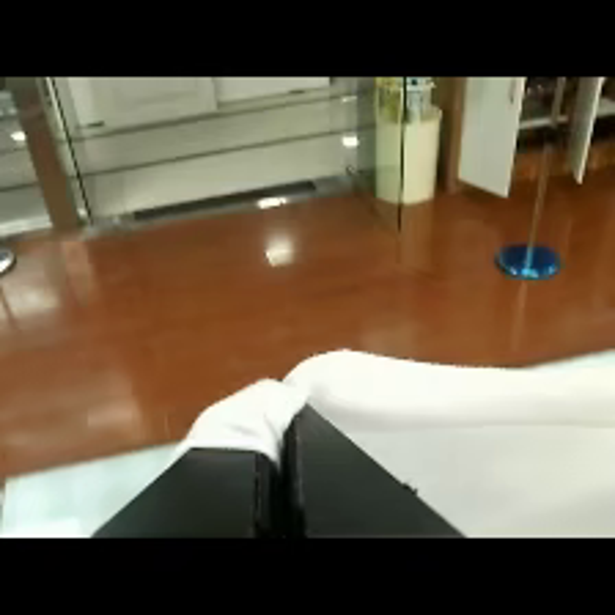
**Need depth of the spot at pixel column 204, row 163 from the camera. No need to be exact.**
2.26 metres.

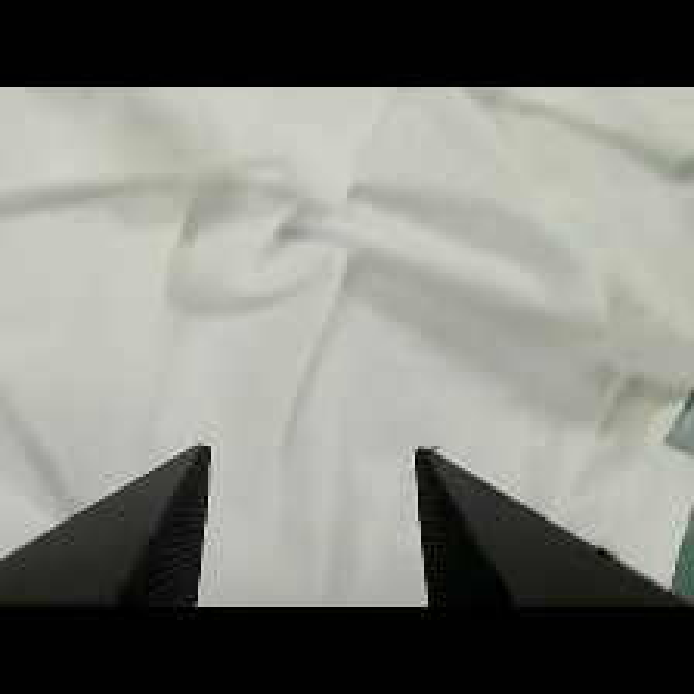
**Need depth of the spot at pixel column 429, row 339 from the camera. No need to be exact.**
0.34 metres.

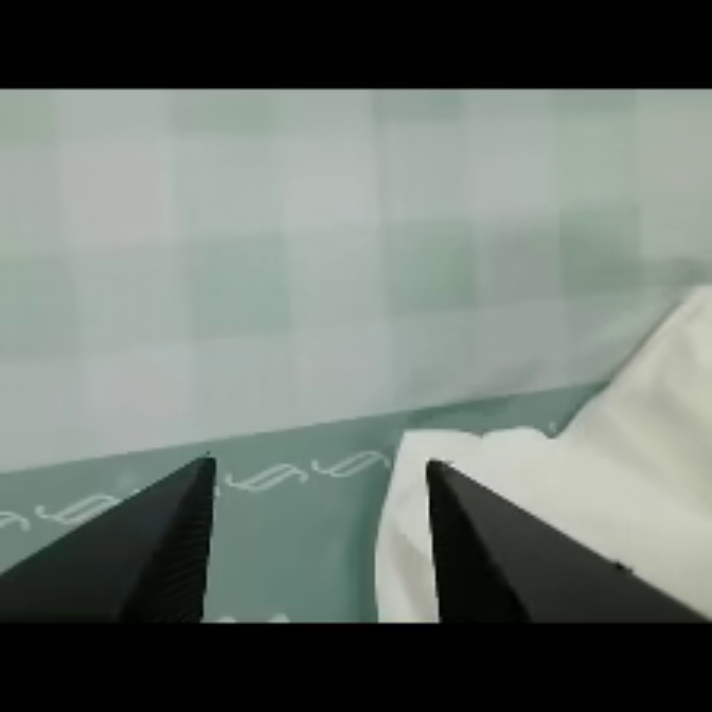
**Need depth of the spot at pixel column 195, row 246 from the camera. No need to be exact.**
0.29 metres.

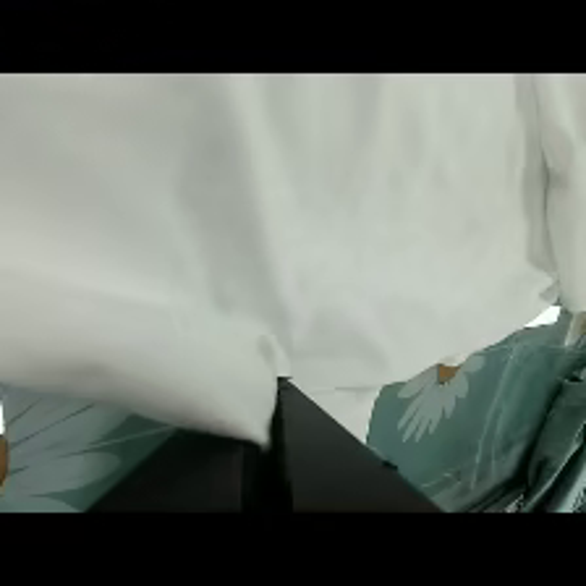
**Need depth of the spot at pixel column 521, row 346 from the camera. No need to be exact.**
0.49 metres.

